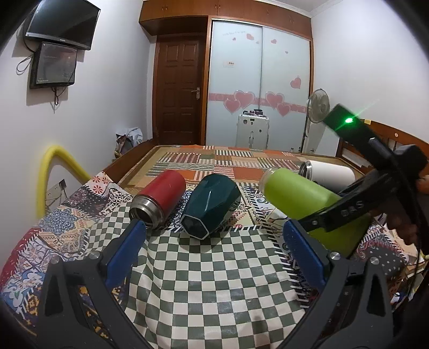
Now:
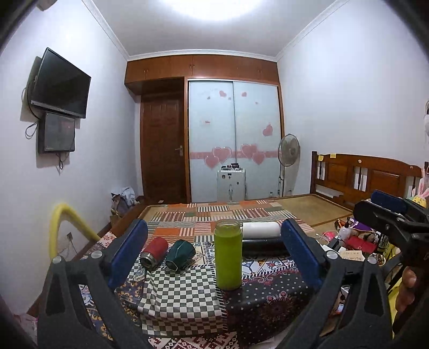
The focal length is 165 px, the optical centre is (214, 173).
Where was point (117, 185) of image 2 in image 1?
[123, 125]
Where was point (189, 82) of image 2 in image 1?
[213, 21]
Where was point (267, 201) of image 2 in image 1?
[293, 154]
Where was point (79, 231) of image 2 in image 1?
[75, 178]
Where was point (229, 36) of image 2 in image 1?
out of view
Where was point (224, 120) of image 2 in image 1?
[249, 64]
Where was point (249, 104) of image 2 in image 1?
[278, 52]
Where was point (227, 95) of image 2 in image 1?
[255, 39]
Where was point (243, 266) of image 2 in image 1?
hidden
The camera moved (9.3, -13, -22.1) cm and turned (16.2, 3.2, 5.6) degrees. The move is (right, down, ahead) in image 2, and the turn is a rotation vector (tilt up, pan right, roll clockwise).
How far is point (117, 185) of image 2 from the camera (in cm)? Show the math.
In image 1: (123, 125)
Lens distortion: too large to triangulate
Estimated depth ≈ 204.3 cm
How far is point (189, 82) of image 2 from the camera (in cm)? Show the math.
In image 1: (213, 21)
Lens distortion: too large to triangulate
Estimated depth ≈ 223.7 cm
